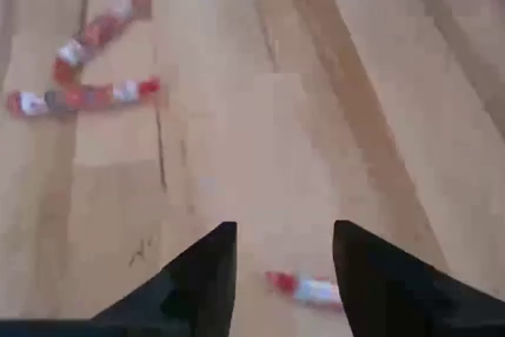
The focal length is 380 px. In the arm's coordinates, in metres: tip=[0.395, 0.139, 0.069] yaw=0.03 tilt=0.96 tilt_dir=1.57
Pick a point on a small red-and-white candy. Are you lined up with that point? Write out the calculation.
Small red-and-white candy: at (304, 290)
Going straight down, the gripper lands at: (271, 307)
Offset right in the image ≈ 0.014 m
Offset up in the image ≈ 0.006 m
Image right, in the arm's axes = (cos(yaw), sin(yaw)) = (cos(0.03), sin(0.03)) = (1.000, 0.030)
Image up, in the arm's axes = (-sin(yaw), cos(yaw)) = (-0.030, 1.000)
Move = offset right × image right + offset up × image up = 0.014 × (1.000, 0.030) + 0.006 × (-0.030, 1.000) = (0.014, 0.006) m
Target = tip + move = (0.395, 0.139) + (0.014, 0.006) = (0.409, 0.145) m
Length of the move = √(0.014² + 0.006²) = 0.015 m
Lined up (within 0.02 m)? 0.015 < 0.02, so yes
